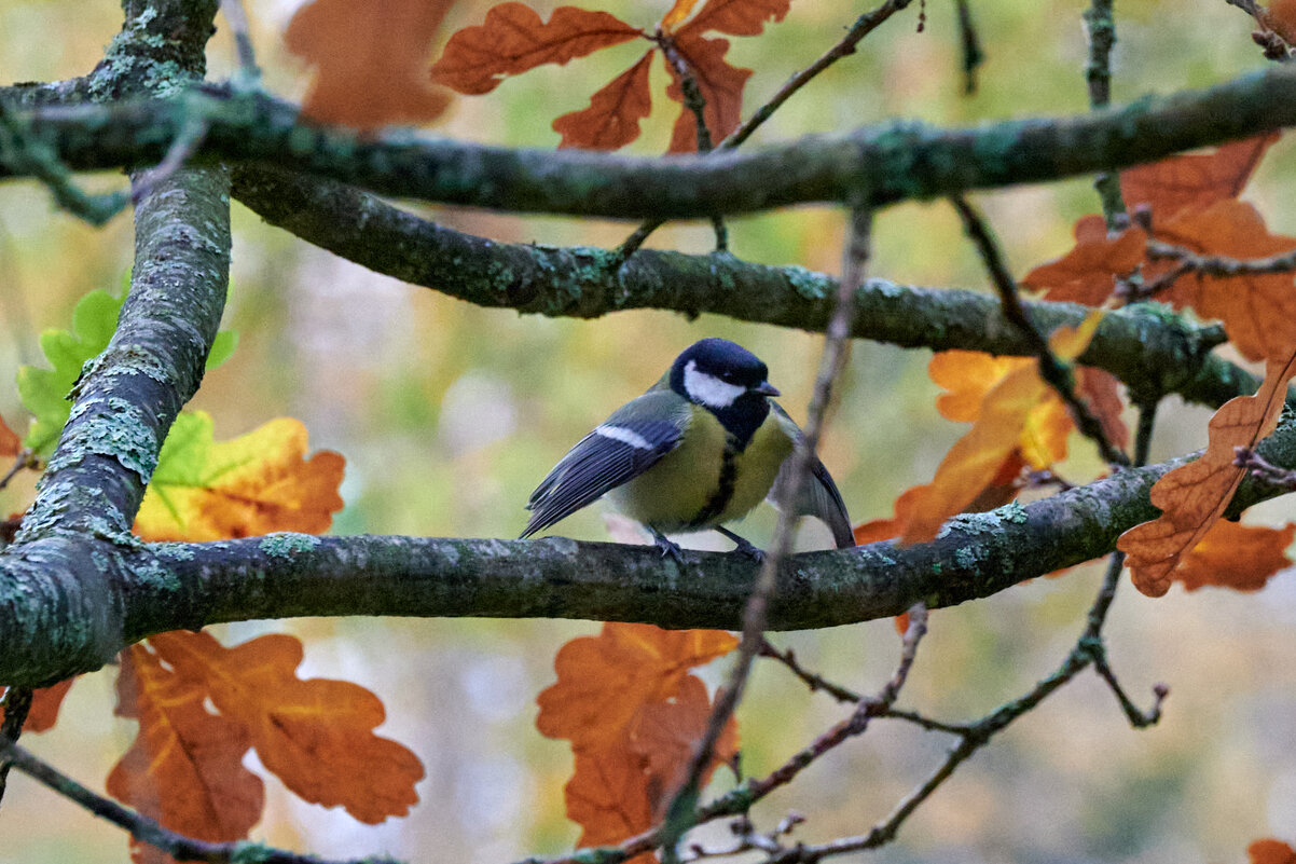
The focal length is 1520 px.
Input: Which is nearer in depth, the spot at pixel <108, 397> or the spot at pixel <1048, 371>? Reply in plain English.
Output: Of the spot at pixel <108, 397> and the spot at pixel <1048, 371>, the camera is closer to the spot at pixel <1048, 371>.
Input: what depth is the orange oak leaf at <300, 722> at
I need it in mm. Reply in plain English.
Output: Seen from the camera, the orange oak leaf at <300, 722> lies at a depth of 477 mm.
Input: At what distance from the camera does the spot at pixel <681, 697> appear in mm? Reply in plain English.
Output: The camera is separated from the spot at pixel <681, 697> by 514 mm.
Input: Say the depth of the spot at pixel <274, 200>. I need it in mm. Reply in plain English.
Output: The spot at pixel <274, 200> sits 541 mm from the camera.
